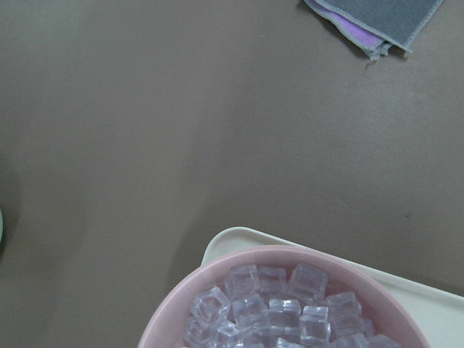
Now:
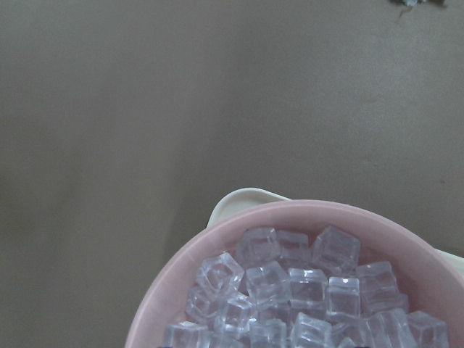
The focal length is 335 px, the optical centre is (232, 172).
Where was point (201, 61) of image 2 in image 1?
[194, 115]
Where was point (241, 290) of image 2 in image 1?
[229, 318]
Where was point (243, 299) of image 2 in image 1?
[231, 327]
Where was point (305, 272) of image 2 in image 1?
[284, 302]
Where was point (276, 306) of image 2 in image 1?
[259, 332]
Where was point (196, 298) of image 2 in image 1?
[191, 326]
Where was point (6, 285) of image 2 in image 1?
[31, 316]
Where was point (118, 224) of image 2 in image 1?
[126, 260]
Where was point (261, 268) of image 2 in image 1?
[245, 300]
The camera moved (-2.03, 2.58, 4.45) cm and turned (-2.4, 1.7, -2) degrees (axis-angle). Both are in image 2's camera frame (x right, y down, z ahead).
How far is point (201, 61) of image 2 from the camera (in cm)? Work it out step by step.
Same point in image 1: (194, 115)
Lens distortion: small
Without the rotation = (194, 115) rotated by (2.4, -1.7, 2) degrees = (186, 99)
Disparity in y = 99 - 61 = 38 px
Pixels from centre = 99 - 172 = -73 px
Depth = (focal length * move down - pixels from centre * move ahead) / disparity = (335 * 2.58 - (-73) * 4.45) / 38 = (864.3 - (-324.85)) / 38 = 1189.15 / 38 = 31.3 cm
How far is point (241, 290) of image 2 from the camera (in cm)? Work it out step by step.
Same point in image 1: (229, 318)
Lens distortion: small
Without the rotation = (229, 318) rotated by (2.4, -1.7, 2) degrees = (214, 301)
Disparity in x = 214 - 241 = -27 px
Pixels from centre = 214 - 232 = -18 px
Depth = (focal length * move right - pixels from centre * move ahead) / disparity = (335 * (-2.03) - (-18) * 4.45) / (-27) = (-680.05 - (-80.1)) / (-27) = -599.95 / (-27) = 22.2 cm
